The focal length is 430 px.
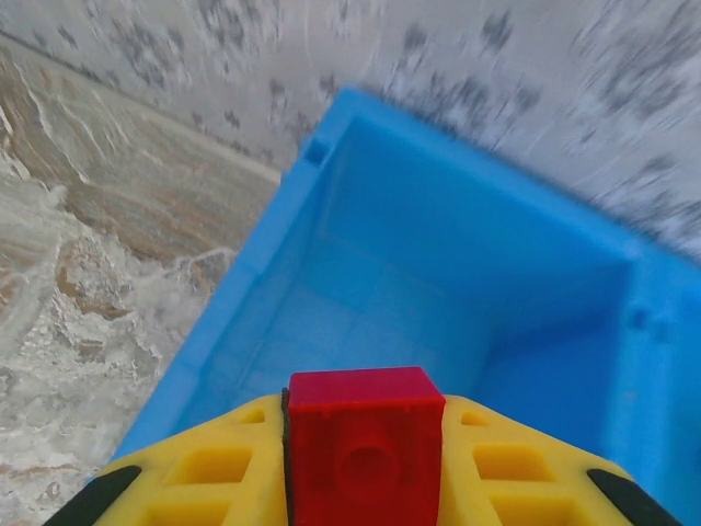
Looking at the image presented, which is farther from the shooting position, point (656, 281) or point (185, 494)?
point (656, 281)

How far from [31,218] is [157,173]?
0.235 ft

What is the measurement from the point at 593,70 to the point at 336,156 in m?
0.102

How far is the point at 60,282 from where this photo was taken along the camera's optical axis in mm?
231

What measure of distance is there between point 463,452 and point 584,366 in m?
0.140

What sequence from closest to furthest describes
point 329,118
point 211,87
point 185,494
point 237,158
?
point 185,494
point 329,118
point 211,87
point 237,158

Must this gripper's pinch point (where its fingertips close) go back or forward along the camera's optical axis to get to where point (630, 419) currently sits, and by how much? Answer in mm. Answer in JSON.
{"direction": "forward", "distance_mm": 58}

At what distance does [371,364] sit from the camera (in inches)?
9.70

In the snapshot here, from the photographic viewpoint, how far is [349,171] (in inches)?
8.06

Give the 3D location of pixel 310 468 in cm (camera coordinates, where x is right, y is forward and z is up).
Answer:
(-0.7, 6.9, -3.3)

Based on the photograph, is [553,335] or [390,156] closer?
[390,156]

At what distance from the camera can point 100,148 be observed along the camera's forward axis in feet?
0.862

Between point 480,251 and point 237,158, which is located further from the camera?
point 237,158

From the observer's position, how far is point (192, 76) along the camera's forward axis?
250mm

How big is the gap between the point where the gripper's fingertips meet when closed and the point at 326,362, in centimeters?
15.1

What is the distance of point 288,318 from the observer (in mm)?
245

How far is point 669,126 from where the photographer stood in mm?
164

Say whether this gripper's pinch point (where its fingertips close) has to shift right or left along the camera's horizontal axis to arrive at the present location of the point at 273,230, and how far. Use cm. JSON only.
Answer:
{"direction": "left", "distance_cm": 3.0}

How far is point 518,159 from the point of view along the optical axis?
208 millimetres

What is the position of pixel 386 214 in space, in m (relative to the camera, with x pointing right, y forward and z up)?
(0.016, 0.228, 0.026)

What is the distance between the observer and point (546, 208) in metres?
0.180

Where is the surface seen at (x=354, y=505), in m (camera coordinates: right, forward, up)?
(0.000, 0.070, -0.040)

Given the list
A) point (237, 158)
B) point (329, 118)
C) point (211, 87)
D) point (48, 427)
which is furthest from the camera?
point (237, 158)

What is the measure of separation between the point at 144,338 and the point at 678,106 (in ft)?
0.863

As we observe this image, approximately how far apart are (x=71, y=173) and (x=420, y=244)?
0.688 ft

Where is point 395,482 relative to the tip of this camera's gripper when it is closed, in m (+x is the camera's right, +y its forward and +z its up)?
(0.005, -0.023, -0.001)

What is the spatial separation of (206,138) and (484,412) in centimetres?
25.7
